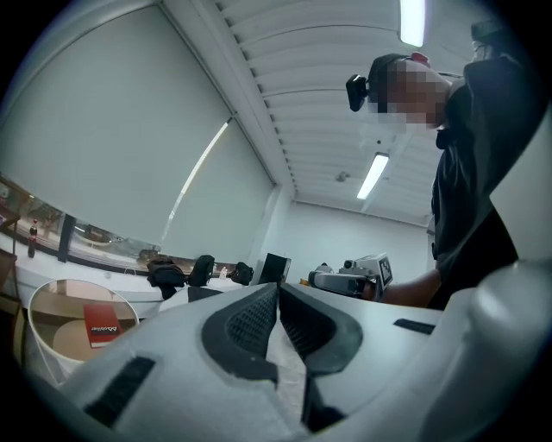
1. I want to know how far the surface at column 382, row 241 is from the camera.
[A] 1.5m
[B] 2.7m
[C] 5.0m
[B] 2.7m
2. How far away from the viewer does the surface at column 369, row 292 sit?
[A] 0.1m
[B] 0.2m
[B] 0.2m
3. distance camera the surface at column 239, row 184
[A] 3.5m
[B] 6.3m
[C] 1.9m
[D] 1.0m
[C] 1.9m
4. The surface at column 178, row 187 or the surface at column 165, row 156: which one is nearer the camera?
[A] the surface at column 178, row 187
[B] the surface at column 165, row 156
[B] the surface at column 165, row 156
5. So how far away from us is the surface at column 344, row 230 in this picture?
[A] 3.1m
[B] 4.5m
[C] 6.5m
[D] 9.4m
[A] 3.1m
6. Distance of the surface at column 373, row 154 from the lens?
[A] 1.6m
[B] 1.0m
[A] 1.6m
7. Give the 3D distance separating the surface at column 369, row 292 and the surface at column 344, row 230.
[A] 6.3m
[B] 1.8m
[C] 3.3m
[C] 3.3m
